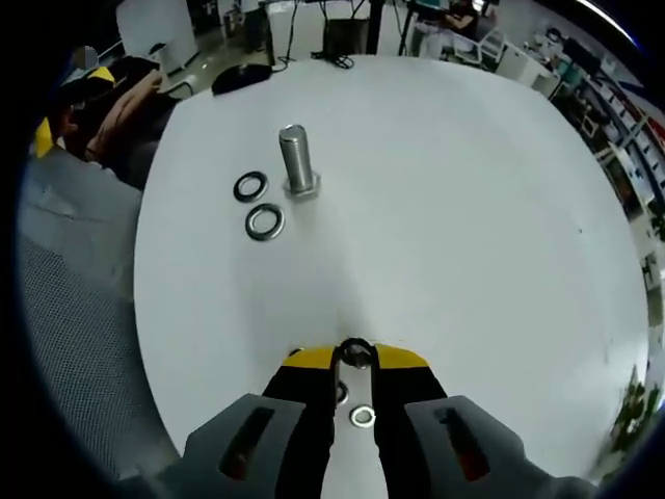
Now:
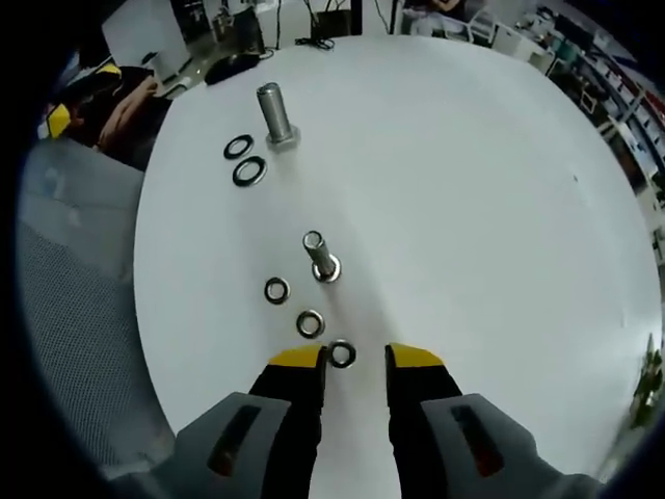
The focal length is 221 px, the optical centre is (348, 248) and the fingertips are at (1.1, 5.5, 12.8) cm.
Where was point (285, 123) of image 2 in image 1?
[307, 171]
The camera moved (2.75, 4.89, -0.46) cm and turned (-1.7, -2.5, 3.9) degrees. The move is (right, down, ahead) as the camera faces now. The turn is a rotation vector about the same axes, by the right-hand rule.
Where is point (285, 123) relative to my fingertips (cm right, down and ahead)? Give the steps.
Match in image 1: (307, 171)
Lens distortion: too large to triangulate
Depth by eye ≈ 16.7 cm
Right of the camera ≈ -5.6 cm
Down from the camera ≈ -11.1 cm
From the fingertips = (right, down, depth) - fingertips = (-5.6, -11.1, 16.7) - (1.1, 5.5, 12.8) = (-6.7, -16.6, 3.9) cm
If I closed now, would that point be between the fingertips? no
